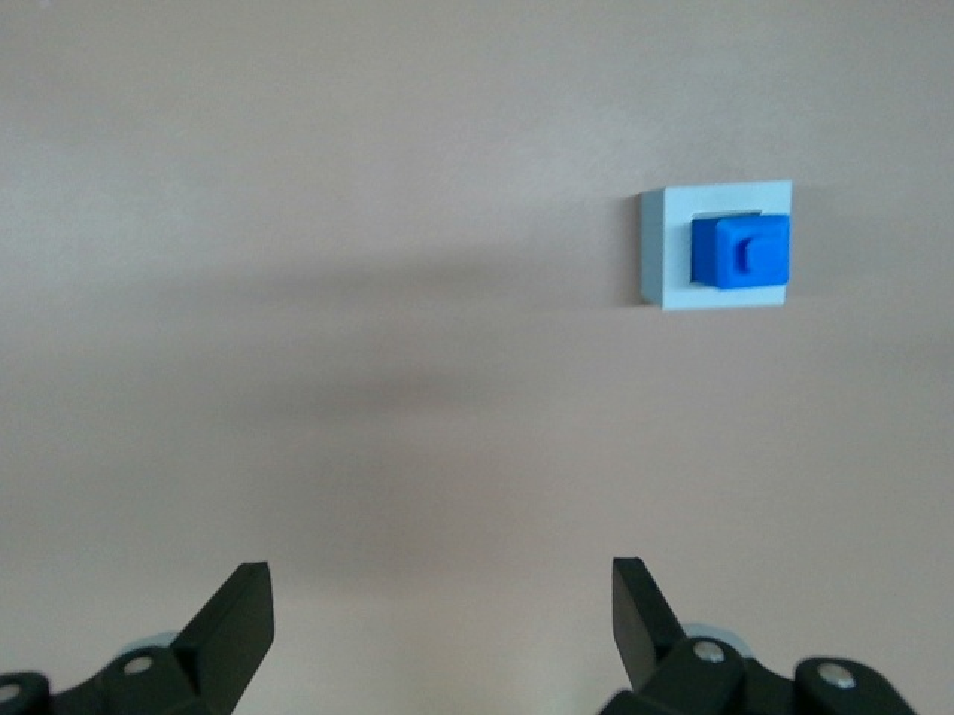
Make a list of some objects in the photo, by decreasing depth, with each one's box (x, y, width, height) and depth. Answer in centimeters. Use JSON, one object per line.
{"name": "light blue square block", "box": [641, 180, 151, 130], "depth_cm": 42.2}
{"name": "blue plastic block", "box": [692, 214, 98, 76], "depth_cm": 37.5}

